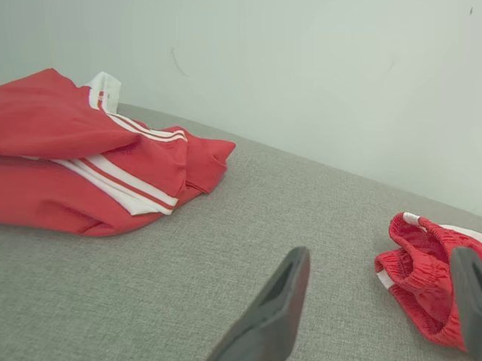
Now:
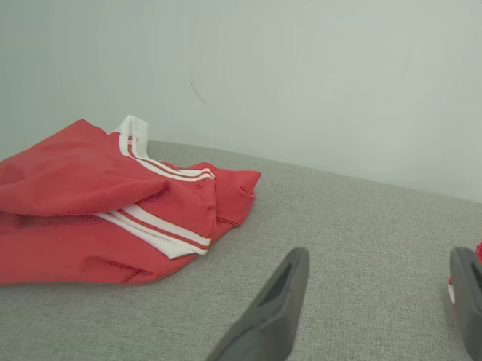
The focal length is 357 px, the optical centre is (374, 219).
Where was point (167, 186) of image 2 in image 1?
[137, 140]
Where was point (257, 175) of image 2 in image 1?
[231, 146]
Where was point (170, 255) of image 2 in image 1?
[132, 211]
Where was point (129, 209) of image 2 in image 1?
[94, 160]
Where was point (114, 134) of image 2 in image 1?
[85, 87]
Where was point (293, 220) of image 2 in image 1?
[264, 196]
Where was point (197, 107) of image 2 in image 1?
[174, 77]
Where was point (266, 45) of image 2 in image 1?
[253, 24]
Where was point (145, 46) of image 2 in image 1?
[126, 8]
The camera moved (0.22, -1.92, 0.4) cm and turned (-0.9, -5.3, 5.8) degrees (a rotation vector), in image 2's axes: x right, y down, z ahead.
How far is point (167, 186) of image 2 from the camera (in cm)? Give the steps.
In image 1: (137, 140)
Lens distortion: too large to triangulate
Depth ≈ 24.4 cm
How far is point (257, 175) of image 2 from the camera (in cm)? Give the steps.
In image 1: (231, 146)
Lens distortion: small
Without the rotation = (231, 146) rotated by (0.9, 5.3, -5.8) degrees = (261, 155)
Shift in y = 155 - 175 = -20 px
Pixels from centre = 155 - 219 = -64 px
Depth = (focal length × move down - pixels from centre × move ahead) / shift = (357 × (-1.92) - (-64) × 0.4) / (-20) = (-685.44 - (-25.6)) / (-20) = -659.84 / (-20) = 33.0 cm
